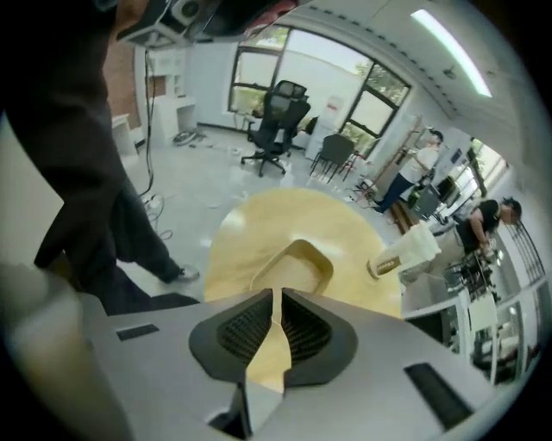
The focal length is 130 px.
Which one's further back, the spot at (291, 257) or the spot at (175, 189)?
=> The spot at (175, 189).
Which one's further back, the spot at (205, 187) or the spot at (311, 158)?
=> The spot at (311, 158).
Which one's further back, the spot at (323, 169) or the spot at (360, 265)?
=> The spot at (323, 169).
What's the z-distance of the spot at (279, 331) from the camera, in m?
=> 0.20 metres.
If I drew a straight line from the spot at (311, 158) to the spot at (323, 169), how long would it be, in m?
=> 0.34 metres.
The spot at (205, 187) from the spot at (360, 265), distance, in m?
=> 1.52 metres.
